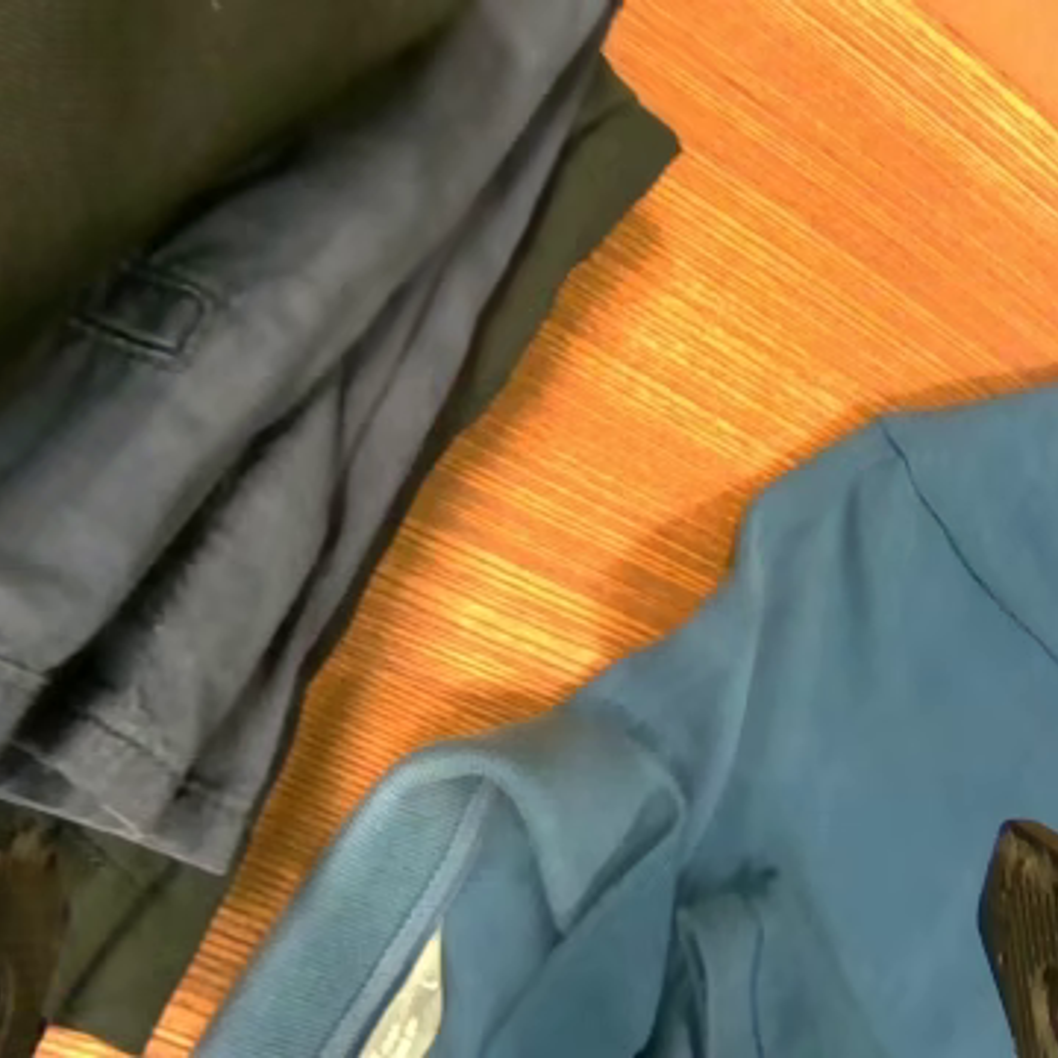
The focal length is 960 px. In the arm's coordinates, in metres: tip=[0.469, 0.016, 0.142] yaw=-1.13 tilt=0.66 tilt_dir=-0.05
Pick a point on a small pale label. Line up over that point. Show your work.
Small pale label: pixel (421, 1000)
Spot straight below the gripper: (316, 727)
Gap right in the image ≈ 0.027 m
Gap up in the image ≈ -0.067 m
Image right, in the arm's axes = (cos(yaw), sin(yaw)) = (cos(-1.13), sin(-1.13)) = (0.427, -0.904)
Image up, in the arm's axes = (-sin(yaw), cos(yaw)) = (0.904, 0.427)
Move = gap right × image right + gap up × image up = 0.027 × (0.427, -0.904) + (-0.067) × (0.904, 0.427) = (-0.049, -0.053) m
Target = tip + move = (0.469, 0.016) + (-0.049, -0.053) = (0.420, -0.037) m
Distance to move = √((-0.049)² + (-0.053)²) = 0.072 m
Lined up before moving (within 0.02 m)? 0.072 ≥ 0.02, so no
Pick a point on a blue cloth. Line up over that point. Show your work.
Blue cloth: pixel (1041, 621)
Spot straight below the gripper: (316, 727)
Gap right in the image ≈ 0.234 m
Gap up in the image ≈ 0.030 m
Image right, in the arm's axes = (cos(yaw), sin(yaw)) = (cos(-1.13), sin(-1.13)) = (0.427, -0.904)
Image up, in the arm's axes = (-sin(yaw), cos(yaw)) = (0.904, 0.427)
Move = gap right × image right + gap up × image up = 0.234 × (0.427, -0.904) + 0.030 × (0.904, 0.427) = (0.127, -0.199) m
Target = tip + move = (0.469, 0.016) + (0.127, -0.199) = (0.596, -0.183) m
Distance to move = √(0.127² + (-0.199)²) = 0.236 m
Lined up before moving (within 0.02 m)? 0.236 ≥ 0.02, so no
